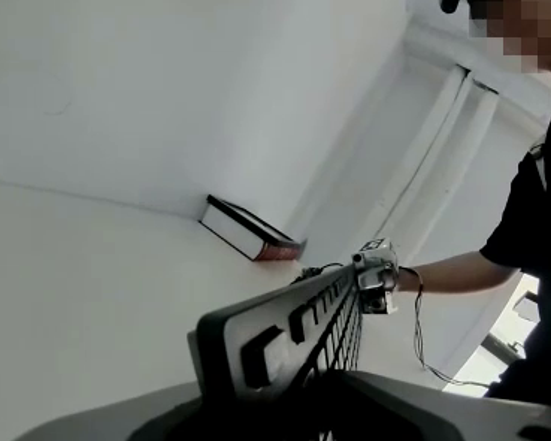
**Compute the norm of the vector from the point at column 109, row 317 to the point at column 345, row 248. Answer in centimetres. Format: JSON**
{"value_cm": 112.6}

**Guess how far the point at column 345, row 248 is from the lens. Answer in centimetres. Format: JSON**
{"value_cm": 114.8}

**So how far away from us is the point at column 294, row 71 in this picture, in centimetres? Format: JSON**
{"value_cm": 52.4}

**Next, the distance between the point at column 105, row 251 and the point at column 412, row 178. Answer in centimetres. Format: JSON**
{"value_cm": 109.2}

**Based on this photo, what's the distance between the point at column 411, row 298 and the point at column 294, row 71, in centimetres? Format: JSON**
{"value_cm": 104.8}

